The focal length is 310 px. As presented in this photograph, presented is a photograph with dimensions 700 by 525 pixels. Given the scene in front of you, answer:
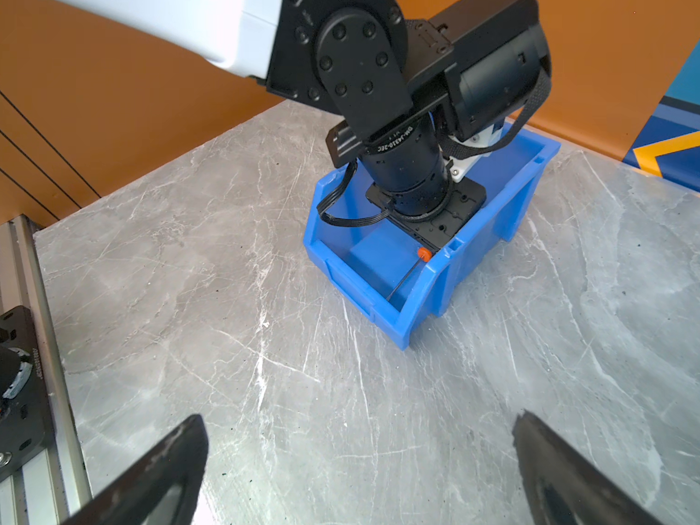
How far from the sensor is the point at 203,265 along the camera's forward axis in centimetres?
42.2

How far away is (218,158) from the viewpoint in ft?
1.842

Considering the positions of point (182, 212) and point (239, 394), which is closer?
point (239, 394)

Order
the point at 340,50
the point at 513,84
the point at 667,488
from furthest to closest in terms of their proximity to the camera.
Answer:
the point at 667,488 → the point at 513,84 → the point at 340,50

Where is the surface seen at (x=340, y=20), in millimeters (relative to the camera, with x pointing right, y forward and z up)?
(-4, 134, 100)

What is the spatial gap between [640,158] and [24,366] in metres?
0.820

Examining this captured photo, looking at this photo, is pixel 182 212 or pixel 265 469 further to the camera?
pixel 182 212

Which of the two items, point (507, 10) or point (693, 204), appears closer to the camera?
point (507, 10)

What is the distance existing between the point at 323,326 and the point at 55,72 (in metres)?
0.536

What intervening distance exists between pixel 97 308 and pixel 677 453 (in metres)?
0.606

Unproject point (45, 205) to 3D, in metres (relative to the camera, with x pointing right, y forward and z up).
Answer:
(-0.522, 0.549, 0.092)

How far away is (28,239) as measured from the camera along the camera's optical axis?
0.501 metres

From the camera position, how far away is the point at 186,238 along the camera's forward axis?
45.5 centimetres

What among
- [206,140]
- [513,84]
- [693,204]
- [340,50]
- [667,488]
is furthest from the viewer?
[206,140]

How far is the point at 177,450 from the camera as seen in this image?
3.28 inches

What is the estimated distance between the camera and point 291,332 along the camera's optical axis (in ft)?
1.142

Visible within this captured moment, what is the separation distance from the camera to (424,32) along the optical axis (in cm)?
17.7

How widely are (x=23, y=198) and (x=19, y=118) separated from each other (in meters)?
0.124

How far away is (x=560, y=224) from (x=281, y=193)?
1.283 feet

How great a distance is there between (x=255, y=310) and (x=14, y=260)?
0.401m

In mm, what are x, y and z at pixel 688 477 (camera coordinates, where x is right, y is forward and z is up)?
(260, 234, -154)

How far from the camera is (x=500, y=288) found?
1.125 feet

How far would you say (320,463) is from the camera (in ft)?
0.902
